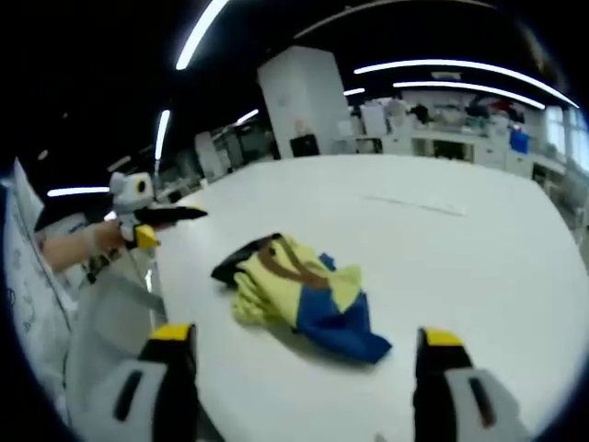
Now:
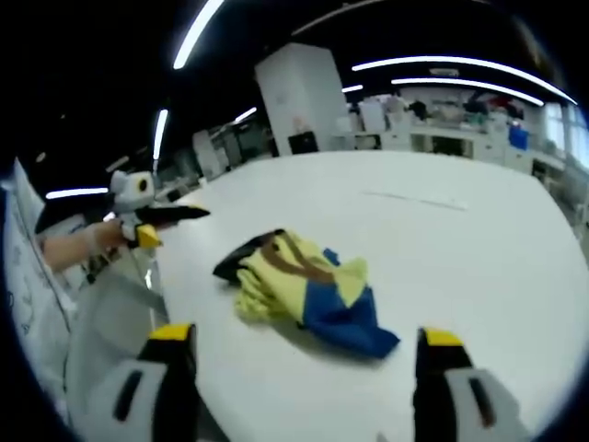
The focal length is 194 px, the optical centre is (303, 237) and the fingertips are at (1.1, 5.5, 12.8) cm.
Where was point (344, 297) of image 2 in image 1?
[338, 302]
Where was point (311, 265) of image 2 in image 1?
[307, 270]
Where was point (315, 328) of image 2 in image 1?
[309, 332]
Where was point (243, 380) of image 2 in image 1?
[239, 381]
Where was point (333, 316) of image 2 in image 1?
[327, 321]
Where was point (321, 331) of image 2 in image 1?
[316, 335]
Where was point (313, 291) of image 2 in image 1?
[307, 296]
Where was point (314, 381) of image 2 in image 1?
[307, 384]
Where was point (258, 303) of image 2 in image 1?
[254, 306]
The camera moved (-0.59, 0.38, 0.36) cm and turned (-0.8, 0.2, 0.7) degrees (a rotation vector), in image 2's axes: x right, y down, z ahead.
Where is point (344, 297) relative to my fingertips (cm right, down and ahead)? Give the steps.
Match in image 1: (338, 302)
Lens distortion: small
Corrected for the turn = (338, 302) rotated by (0.8, -0.2, -0.7) degrees = (338, 299)
Shift in x = 338 - 344 = -6 px, too small to triangulate
Estimated depth ≈ 21.7 cm
Right of the camera ≈ 4.8 cm
Down from the camera ≈ 7.1 cm
From the fingertips = (right, down, depth) - fingertips = (4.8, 7.1, 21.7) - (1.1, 5.5, 12.8) = (3.7, 1.6, 8.9) cm
Between the fingers? no
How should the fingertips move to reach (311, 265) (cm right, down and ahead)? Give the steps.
Match in image 1: (307, 270)
Lens distortion: small
Corrected for the turn = (307, 270) rotated by (0.8, -0.2, -0.7) degrees = (307, 267)
Shift in x = 307 - 311 = -4 px, too small to triangulate
Estimated depth ≈ 26.9 cm
Right of the camera = (x - centre x) · depth / focal length = (311 - 303) · 26.9 / 194 = 1.1 cm
Down from the camera = (y - centre y) · depth / focal length = (265 - 237) · 26.9 / 194 = 3.9 cm
From the fingertips = (right, down, depth) - fingertips = (1.1, 3.9, 26.9) - (1.1, 5.5, 12.8) = (0.0, -1.6, 14.1) cm
Between the fingers? no
